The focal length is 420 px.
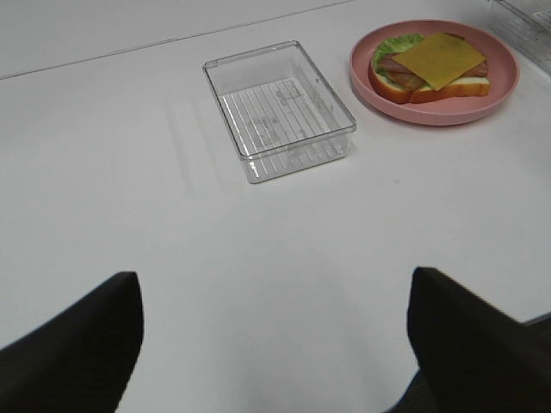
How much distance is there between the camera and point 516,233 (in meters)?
0.41

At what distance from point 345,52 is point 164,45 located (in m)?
0.28

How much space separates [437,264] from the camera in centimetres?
39.6

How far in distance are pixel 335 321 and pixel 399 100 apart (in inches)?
11.88

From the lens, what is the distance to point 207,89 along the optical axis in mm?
594

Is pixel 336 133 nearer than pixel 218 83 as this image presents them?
Yes

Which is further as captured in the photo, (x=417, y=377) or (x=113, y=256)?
(x=113, y=256)

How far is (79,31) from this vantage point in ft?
2.36

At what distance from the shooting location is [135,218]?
0.45 m

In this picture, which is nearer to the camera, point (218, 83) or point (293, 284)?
point (293, 284)

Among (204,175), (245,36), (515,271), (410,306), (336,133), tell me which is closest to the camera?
(410,306)

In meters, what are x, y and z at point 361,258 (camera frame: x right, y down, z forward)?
(0.083, 0.067, 0.405)

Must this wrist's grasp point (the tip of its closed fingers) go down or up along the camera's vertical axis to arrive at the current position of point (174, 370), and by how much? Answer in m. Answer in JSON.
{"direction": "down", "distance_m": 0.117}

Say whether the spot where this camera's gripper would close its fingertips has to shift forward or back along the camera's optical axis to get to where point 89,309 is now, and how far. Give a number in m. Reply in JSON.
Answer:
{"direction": "back", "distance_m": 0.027}

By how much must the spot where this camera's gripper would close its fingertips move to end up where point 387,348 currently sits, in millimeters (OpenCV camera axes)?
(93, 99, 228)

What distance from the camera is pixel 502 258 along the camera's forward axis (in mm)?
397

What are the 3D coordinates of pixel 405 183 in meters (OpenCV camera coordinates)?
(0.142, -0.004, 0.463)

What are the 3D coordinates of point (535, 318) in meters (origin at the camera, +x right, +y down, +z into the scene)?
(0.219, 0.110, 0.359)

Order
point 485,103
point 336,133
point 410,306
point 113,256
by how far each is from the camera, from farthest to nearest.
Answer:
point 485,103 > point 336,133 > point 113,256 > point 410,306

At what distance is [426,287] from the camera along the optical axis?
0.11 metres

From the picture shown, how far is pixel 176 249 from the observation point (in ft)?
1.39

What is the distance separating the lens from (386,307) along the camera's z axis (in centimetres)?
37.1

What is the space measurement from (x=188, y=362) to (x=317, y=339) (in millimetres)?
107

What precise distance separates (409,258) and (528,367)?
1.127ft

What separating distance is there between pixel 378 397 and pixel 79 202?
358mm

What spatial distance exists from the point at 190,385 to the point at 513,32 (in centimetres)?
61.8

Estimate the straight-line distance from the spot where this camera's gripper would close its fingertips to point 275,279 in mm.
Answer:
280
